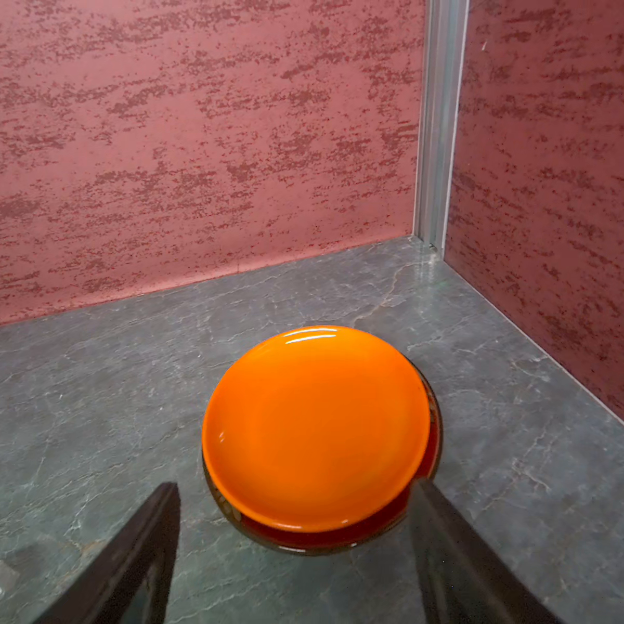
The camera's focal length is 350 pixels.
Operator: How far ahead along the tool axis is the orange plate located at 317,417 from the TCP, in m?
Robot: Close to 0.131 metres.
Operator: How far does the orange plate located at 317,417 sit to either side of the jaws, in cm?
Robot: That's 1.9 centimetres right.
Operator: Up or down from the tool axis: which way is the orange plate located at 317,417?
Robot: Move the gripper down.
